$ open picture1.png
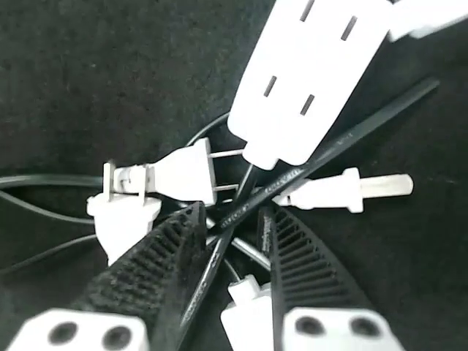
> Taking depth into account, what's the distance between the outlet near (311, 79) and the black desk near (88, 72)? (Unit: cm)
~8.4 cm
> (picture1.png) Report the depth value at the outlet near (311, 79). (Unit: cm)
~10.0 cm
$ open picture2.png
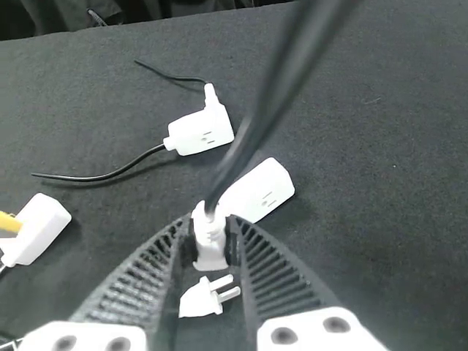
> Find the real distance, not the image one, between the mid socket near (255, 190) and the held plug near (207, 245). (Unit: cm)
~10.0 cm
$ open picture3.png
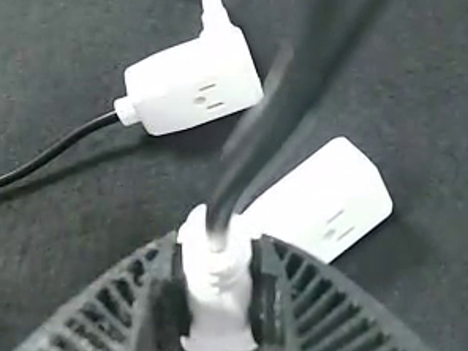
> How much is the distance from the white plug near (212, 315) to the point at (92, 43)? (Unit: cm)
~21.1 cm
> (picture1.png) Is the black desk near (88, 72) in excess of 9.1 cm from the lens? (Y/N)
Y
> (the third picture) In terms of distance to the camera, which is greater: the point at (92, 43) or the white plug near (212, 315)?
The point at (92, 43)
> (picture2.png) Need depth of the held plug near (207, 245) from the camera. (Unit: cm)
~12.3 cm
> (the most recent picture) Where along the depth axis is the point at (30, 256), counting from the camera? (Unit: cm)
~26.5 cm
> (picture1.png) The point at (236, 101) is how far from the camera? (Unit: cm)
~10.7 cm
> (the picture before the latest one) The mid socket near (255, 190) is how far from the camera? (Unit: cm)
~21.8 cm
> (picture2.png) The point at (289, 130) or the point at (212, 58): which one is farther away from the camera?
The point at (212, 58)
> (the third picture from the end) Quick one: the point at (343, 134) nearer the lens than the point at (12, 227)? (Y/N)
Y
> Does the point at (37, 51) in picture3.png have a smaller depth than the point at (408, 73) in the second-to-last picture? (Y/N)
N
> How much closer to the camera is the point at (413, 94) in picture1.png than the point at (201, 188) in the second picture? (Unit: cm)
13.8 cm
